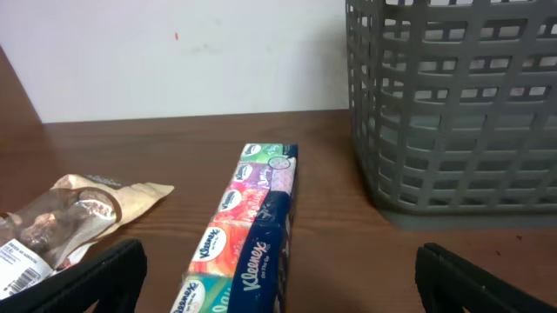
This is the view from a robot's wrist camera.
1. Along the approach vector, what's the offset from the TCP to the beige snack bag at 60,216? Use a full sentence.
For the fingertips to be even with the beige snack bag at 60,216, the arm must advance 7.0 inches.
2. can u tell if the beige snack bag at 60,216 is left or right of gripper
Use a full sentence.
For alignment with the beige snack bag at 60,216, the direction of travel is left.
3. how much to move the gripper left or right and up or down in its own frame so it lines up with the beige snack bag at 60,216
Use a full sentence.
The sideways and vertical offset from the gripper's axis to the beige snack bag at 60,216 is 9.6 inches to the left and 4.9 inches down.
